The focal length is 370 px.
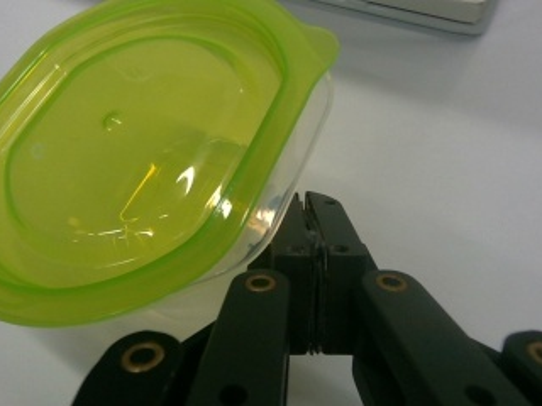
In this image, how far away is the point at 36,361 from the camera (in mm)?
140

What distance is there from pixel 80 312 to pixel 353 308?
0.087 metres

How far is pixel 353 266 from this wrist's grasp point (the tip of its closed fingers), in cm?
3.7

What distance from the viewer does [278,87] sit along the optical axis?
6.21 inches

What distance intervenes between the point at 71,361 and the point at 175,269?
63mm

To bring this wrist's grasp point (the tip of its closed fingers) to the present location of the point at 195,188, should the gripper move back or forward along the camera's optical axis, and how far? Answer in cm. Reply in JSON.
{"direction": "forward", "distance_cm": 3.3}

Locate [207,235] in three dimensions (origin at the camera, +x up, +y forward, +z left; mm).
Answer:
(-11, 121, 21)

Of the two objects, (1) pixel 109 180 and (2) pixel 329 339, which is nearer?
(2) pixel 329 339

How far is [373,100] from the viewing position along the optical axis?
0.526 feet

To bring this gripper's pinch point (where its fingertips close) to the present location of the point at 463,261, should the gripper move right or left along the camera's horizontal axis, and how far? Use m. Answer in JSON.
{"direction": "right", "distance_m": 0.057}

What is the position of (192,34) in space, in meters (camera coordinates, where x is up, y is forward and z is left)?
(0.082, 0.179, 0.038)

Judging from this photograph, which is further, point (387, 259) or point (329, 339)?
point (387, 259)

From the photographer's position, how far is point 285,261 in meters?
0.079

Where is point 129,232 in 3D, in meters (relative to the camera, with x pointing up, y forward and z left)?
(-0.011, 0.138, 0.053)

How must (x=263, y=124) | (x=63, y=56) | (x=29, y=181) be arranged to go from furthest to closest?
1. (x=63, y=56)
2. (x=29, y=181)
3. (x=263, y=124)

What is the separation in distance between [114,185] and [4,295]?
0.184 feet

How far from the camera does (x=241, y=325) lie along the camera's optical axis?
0.197 ft

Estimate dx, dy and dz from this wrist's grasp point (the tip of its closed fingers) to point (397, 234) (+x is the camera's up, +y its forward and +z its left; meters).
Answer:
(-0.005, 0.021, -0.037)

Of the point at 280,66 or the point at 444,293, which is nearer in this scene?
the point at 444,293

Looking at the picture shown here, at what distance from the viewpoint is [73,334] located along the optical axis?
5.57 inches

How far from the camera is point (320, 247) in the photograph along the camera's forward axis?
82 millimetres

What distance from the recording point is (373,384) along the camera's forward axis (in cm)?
6.7

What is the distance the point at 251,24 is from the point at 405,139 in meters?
0.088

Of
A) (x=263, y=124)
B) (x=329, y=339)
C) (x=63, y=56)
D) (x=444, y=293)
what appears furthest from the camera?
(x=63, y=56)

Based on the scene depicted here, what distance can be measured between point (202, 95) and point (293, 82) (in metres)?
0.043

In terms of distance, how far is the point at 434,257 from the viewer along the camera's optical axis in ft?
0.419
